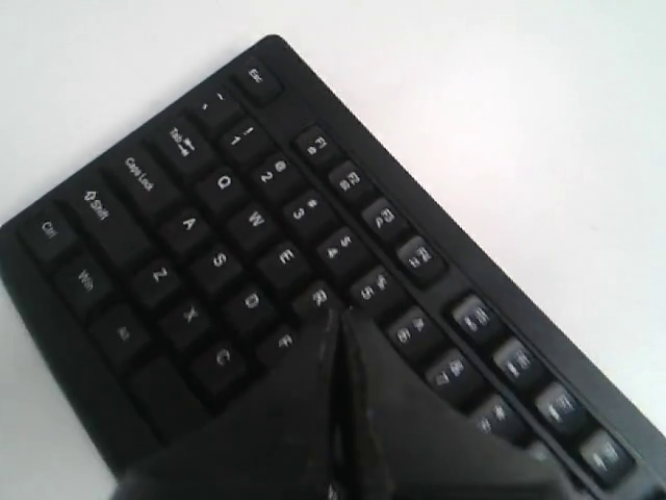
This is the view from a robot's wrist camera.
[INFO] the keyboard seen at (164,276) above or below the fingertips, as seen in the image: Above
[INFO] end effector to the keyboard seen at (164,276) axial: 6cm
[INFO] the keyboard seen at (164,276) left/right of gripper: Left
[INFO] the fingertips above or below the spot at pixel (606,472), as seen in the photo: Above
